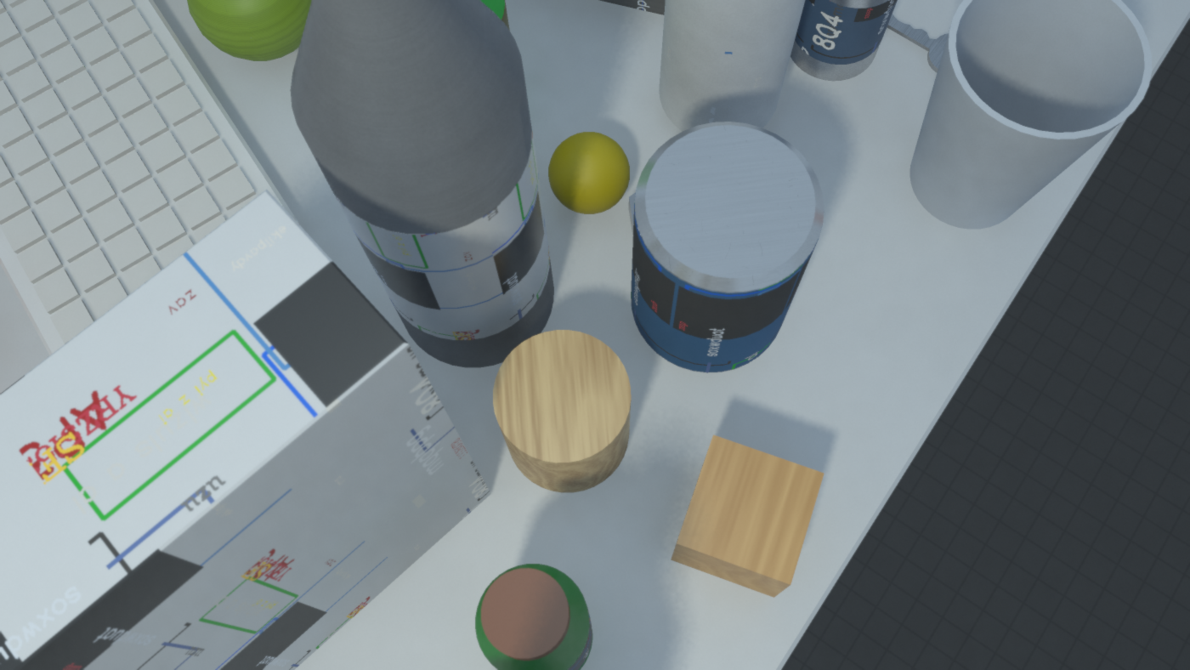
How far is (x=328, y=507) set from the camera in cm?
34.5

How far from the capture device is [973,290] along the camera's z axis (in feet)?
1.71

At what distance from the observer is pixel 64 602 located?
0.893 ft

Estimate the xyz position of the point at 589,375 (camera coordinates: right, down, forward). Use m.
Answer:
(-0.002, 0.017, 0.446)

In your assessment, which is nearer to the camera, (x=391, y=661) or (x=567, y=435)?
(x=567, y=435)

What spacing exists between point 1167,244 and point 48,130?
4.827 feet

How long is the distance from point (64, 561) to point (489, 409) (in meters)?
0.25

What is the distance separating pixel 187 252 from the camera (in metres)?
0.30

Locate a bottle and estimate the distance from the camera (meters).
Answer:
(534, 621), 0.366 meters

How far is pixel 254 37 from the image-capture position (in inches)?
20.95

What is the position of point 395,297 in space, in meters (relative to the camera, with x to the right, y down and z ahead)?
(-0.083, -0.016, 0.451)

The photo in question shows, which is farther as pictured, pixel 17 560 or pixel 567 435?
pixel 567 435

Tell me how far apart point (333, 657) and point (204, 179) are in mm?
240

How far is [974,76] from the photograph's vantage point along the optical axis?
510mm

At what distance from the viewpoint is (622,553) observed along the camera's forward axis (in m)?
0.48

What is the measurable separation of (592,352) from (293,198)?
194 millimetres

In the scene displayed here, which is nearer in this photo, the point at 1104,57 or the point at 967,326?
the point at 1104,57

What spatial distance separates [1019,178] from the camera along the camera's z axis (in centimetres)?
46.6

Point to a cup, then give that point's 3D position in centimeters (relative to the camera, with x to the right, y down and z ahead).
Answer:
(1030, 87), at (20.5, -11.7, 50.7)
